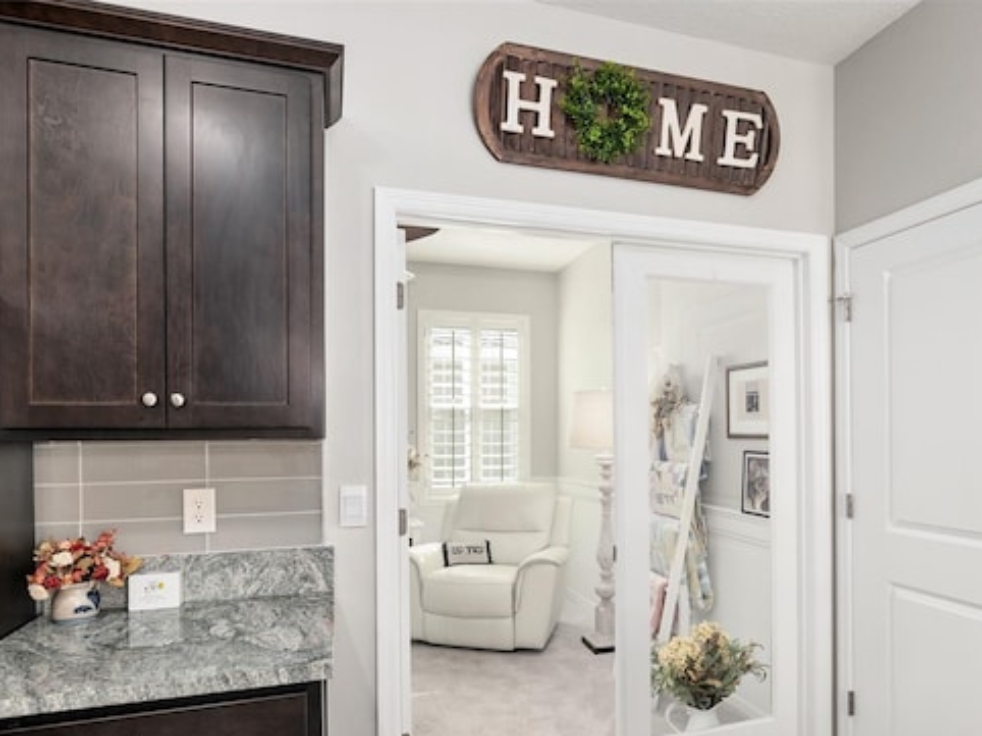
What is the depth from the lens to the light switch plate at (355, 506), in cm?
205.7
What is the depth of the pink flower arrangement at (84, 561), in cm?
172.5
